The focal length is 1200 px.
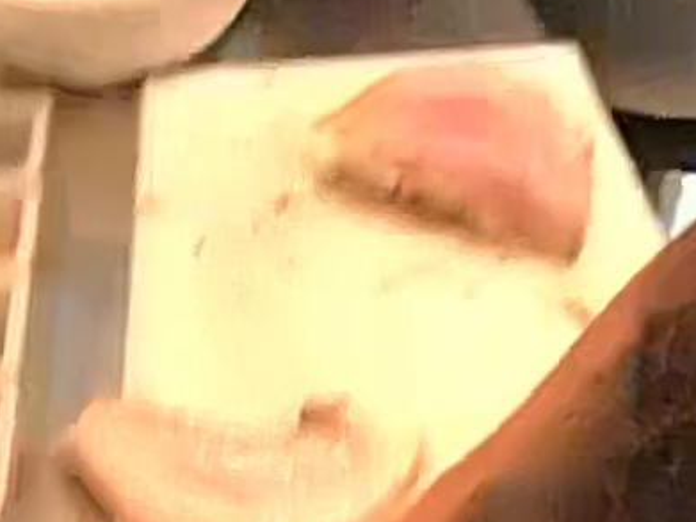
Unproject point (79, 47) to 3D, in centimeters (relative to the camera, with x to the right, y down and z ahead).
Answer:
(-18.3, -14.5, 80.2)

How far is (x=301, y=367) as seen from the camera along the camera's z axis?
66.9 centimetres

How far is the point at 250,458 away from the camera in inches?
21.78

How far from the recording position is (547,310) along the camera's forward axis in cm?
65.7

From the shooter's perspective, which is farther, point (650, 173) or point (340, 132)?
point (340, 132)

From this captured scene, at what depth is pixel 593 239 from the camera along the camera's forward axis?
65.4 centimetres

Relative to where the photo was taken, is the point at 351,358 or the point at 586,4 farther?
the point at 586,4

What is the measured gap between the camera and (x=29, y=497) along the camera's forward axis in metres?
0.53

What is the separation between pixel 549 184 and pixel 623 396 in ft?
0.99

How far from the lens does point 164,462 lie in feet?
1.80

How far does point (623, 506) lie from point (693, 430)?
33 millimetres

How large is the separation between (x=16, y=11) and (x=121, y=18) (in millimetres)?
70

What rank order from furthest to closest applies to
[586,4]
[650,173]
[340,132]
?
[586,4], [340,132], [650,173]

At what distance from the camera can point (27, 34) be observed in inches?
30.90

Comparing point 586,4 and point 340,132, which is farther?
point 586,4

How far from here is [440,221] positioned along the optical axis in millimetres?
692

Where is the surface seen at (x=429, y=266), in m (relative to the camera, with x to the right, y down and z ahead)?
(0.044, 0.003, 0.666)

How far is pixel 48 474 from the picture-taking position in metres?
0.54

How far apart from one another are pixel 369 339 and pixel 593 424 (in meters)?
0.29

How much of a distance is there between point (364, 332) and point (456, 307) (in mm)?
52

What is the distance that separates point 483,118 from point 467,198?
4.6cm

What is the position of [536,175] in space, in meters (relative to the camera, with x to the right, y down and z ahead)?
(0.103, -0.047, 0.671)

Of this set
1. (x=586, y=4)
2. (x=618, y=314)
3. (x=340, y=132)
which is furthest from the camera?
(x=586, y=4)
